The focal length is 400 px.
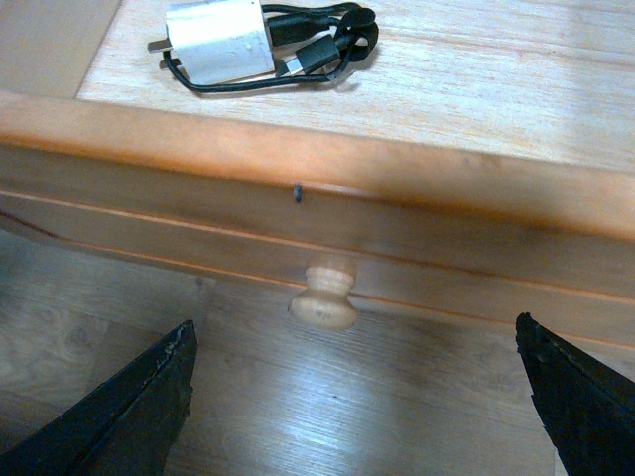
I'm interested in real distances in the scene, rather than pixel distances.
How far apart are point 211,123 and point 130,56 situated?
19.2cm

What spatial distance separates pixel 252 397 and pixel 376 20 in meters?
0.41

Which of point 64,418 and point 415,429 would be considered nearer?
point 64,418

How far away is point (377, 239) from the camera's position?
0.10 m

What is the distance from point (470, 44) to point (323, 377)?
37.7 centimetres

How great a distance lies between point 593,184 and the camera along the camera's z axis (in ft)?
0.24

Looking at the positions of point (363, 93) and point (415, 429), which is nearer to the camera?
point (363, 93)

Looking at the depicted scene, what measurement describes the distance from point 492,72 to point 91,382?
21.10 inches

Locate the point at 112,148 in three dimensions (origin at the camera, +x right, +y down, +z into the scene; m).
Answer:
(-0.045, -0.021, 0.085)

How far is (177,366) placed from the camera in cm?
8.7

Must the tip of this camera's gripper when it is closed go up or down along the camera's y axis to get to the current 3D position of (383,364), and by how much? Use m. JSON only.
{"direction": "down", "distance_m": 0.122}

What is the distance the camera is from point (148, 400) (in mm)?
76

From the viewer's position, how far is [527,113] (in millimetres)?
205

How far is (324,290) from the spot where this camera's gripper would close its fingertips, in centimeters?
3.8

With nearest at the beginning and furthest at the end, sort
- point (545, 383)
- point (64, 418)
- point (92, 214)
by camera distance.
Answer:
1. point (64, 418)
2. point (545, 383)
3. point (92, 214)

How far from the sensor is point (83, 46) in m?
0.22

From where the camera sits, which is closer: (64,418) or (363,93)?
(64,418)

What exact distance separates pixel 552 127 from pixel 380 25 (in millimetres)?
112

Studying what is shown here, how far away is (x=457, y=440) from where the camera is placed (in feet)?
1.44

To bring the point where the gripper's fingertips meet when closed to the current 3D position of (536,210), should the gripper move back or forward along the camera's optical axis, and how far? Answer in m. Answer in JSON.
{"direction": "back", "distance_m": 0.028}

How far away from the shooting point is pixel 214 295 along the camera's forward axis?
0.51 metres

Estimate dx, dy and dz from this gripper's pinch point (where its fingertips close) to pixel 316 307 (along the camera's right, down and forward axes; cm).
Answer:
(-0.9, -0.1, 3.3)

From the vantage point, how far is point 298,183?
0.08m

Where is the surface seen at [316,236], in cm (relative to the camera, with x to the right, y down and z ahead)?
(-0.1, -0.2, 10.7)

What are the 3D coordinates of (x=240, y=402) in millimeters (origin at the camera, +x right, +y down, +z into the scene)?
(-92, 189, 467)

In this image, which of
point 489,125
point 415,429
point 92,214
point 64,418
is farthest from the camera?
point 415,429

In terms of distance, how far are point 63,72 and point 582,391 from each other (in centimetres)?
26.2
